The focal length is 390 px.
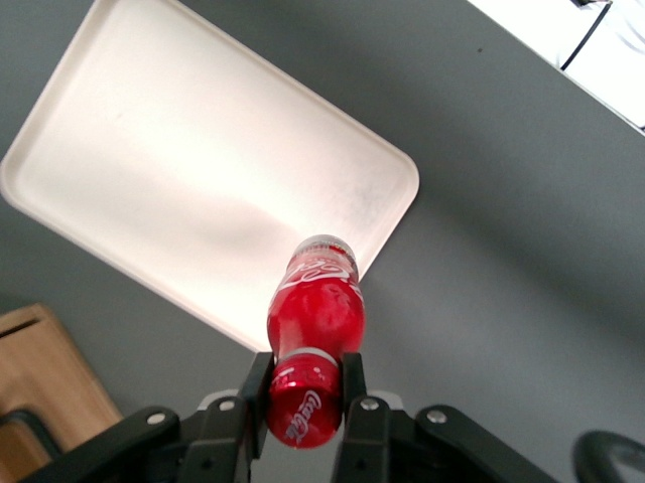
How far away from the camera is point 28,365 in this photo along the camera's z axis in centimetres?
36.0

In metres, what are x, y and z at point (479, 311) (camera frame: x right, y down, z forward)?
(0.176, 0.081, 0.448)

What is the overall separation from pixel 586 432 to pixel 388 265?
0.324 metres

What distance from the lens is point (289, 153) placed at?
41.8 cm

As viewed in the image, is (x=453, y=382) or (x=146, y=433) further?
(x=453, y=382)

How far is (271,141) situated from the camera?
41.6cm

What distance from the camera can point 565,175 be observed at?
0.437 metres

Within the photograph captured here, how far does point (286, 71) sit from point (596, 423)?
55.1cm

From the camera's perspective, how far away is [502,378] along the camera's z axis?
0.457m

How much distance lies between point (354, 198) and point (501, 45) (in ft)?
0.759

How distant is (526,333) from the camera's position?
45.3cm

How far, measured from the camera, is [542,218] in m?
0.441

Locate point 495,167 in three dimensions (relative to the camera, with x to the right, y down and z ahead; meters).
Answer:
(0.188, -0.083, 0.432)

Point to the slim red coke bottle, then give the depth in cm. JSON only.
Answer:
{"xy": [312, 322], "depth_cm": 15.9}

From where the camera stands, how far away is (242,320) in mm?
433

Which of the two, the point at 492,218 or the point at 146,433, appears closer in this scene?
the point at 146,433

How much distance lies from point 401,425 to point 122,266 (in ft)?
1.313
